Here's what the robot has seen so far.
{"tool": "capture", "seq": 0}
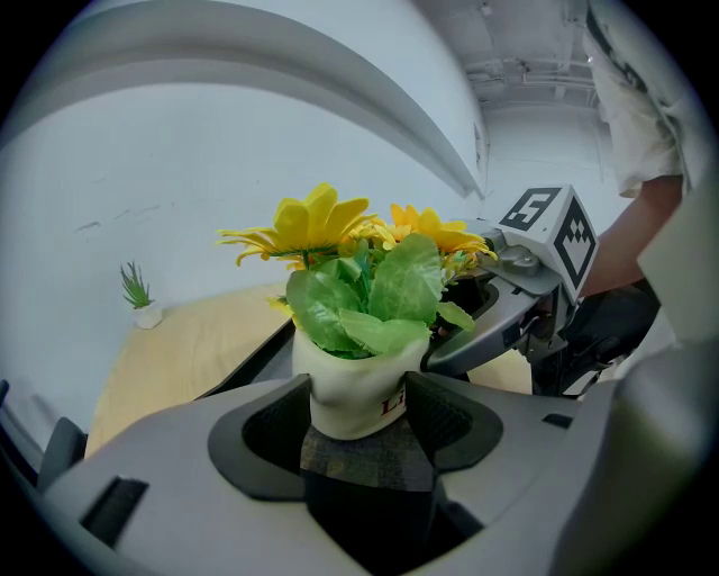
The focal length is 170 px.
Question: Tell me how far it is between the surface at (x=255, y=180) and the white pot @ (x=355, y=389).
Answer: 52.8 centimetres or so.

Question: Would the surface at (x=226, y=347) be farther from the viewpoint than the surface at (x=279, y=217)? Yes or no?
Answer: yes

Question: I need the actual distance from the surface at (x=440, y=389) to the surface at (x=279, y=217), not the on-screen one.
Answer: Around 11.6 centimetres, point to point.

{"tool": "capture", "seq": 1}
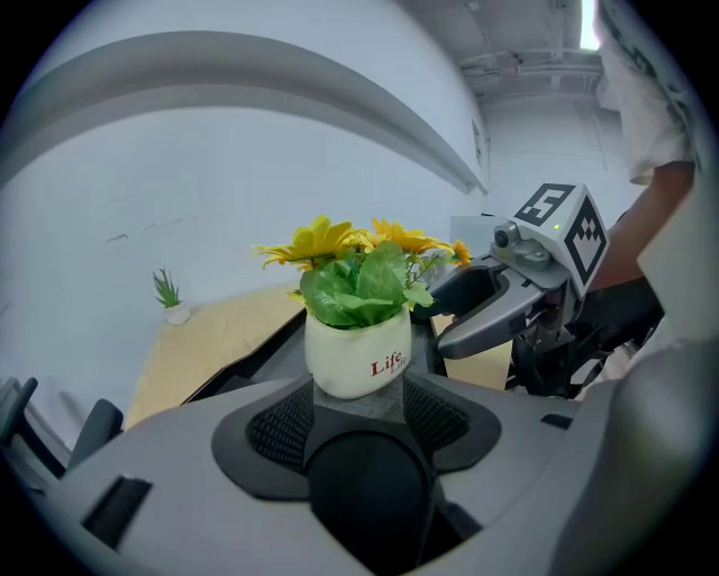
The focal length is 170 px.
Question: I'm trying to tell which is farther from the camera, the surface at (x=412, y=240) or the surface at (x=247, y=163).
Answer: The surface at (x=247, y=163) is more distant.

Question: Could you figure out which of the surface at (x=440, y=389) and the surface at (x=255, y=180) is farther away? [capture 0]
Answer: The surface at (x=255, y=180) is farther.

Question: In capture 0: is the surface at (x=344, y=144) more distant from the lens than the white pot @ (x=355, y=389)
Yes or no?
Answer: yes

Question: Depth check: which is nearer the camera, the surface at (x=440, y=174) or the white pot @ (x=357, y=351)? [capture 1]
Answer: Should be the white pot @ (x=357, y=351).

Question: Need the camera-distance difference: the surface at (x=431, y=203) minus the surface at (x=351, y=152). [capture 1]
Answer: The surface at (x=431, y=203) is farther by 52.1 centimetres.

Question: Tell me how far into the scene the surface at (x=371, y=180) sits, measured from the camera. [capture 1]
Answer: 70.2 centimetres from the camera.

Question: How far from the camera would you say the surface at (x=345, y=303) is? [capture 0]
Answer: Around 9.1 centimetres.

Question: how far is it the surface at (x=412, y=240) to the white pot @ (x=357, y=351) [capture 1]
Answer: ~10.6 centimetres

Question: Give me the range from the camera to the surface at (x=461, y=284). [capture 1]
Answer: About 17.8 centimetres.

